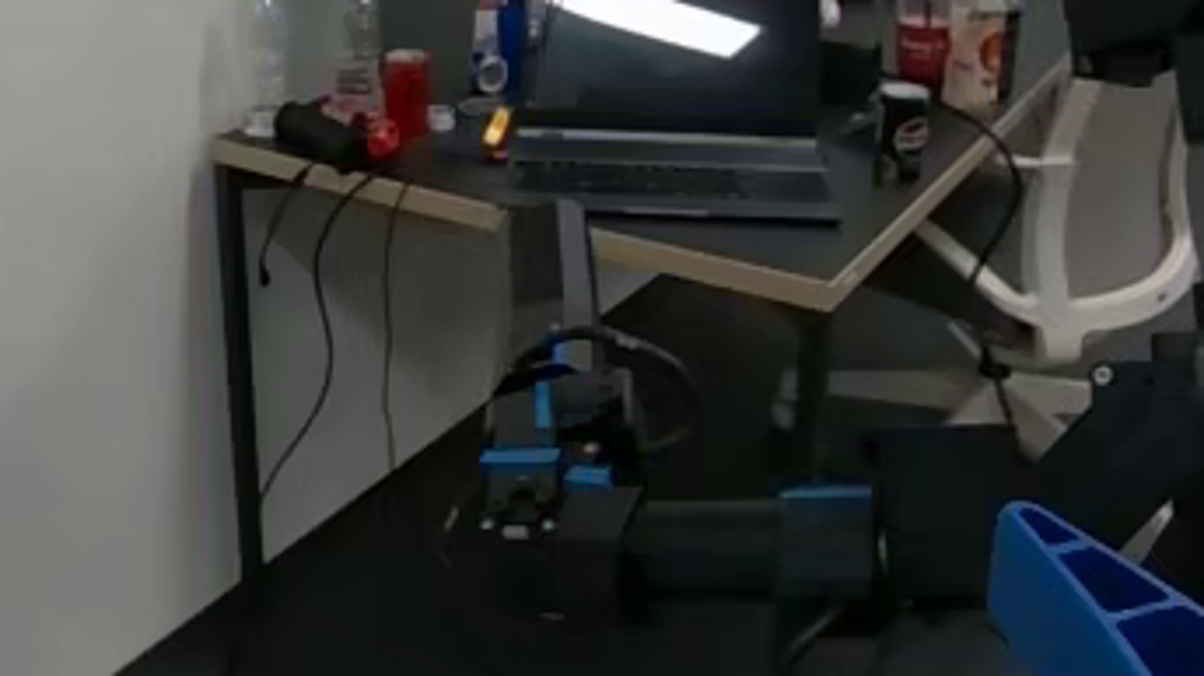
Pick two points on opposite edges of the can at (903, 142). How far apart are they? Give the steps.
Real size ≈ 11.0 cm
Endpoints: (903, 82), (903, 180)
Size in pixels = 180 − 82 = 98 px
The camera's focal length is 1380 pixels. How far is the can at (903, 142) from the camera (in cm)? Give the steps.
Distance from the camera = focal length × real size ÷ size in pixels = 1380 × 11.0 ÷ 98 = 154.9 cm
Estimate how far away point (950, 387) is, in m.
2.417
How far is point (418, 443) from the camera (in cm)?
220.3
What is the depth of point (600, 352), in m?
0.502
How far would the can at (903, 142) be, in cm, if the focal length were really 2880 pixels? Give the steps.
Distance from the camera = focal length × real size ÷ size in pixels = 2880 × 11.0 ÷ 98 = 323.3 cm
